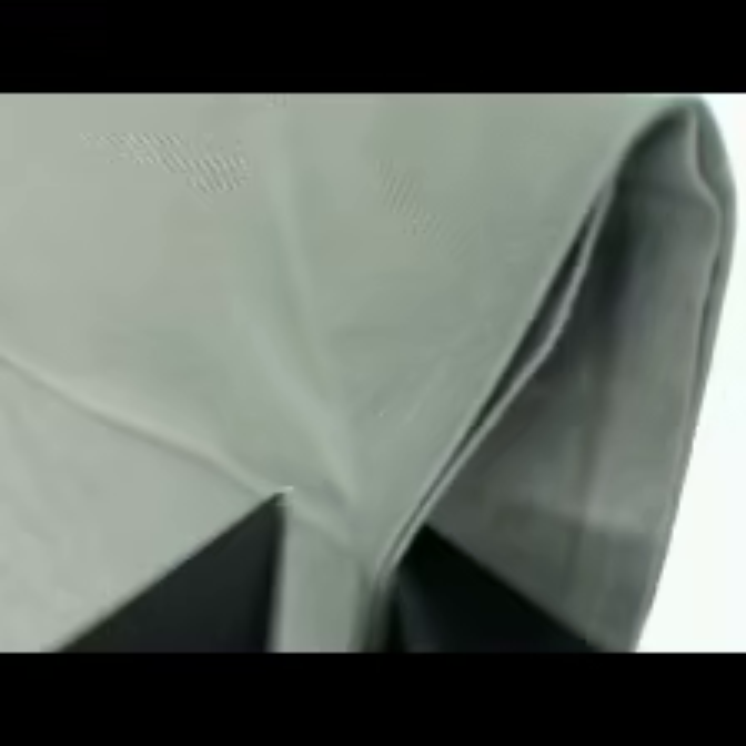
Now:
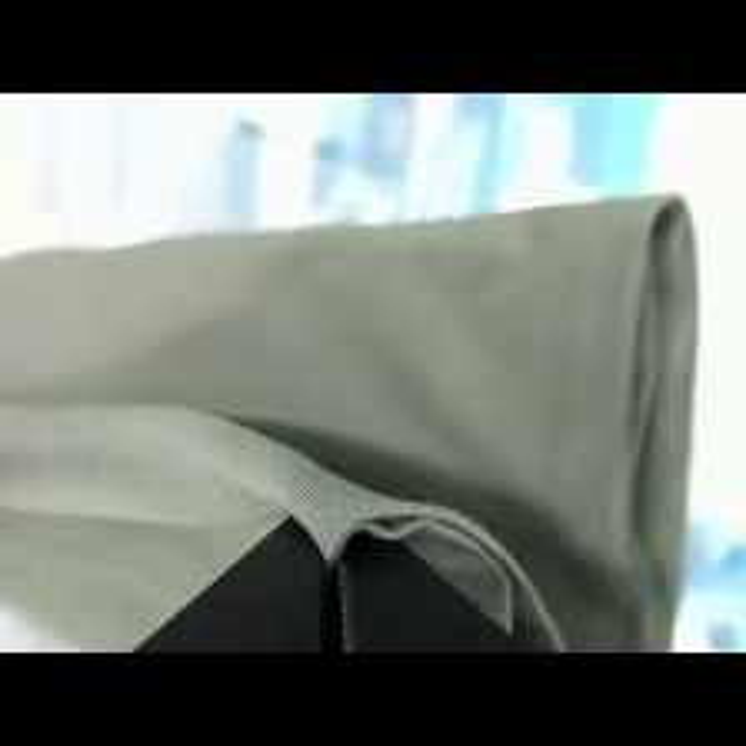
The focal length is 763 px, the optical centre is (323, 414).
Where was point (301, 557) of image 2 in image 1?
on the gripper
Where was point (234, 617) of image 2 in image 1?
on the gripper
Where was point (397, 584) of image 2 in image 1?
on the gripper
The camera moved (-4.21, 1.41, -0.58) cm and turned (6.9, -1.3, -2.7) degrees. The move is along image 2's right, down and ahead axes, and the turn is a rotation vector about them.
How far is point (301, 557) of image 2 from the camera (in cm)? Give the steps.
Same point in image 1: it moves with the camera, so can't triangulate
Depth by eye ≈ 15.2 cm
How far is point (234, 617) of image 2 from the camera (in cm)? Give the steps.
Same point in image 1: it moves with the camera, so can't triangulate
Depth by eye ≈ 13.0 cm
